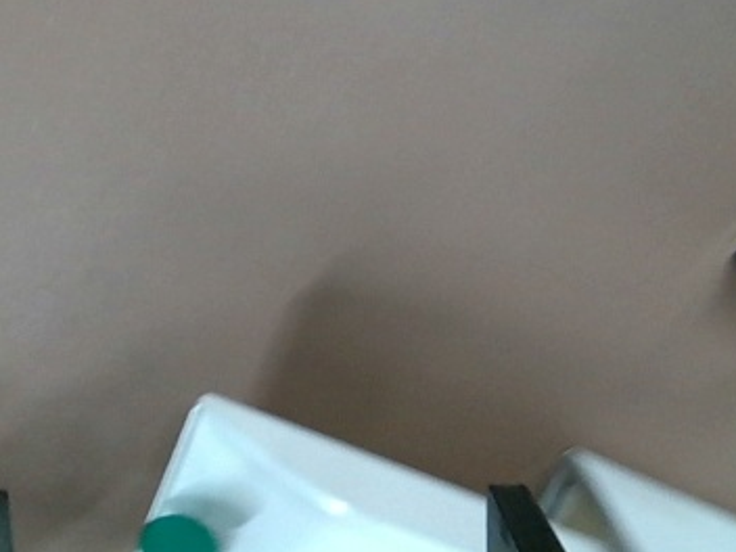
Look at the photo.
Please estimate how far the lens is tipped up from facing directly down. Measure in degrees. 18°.
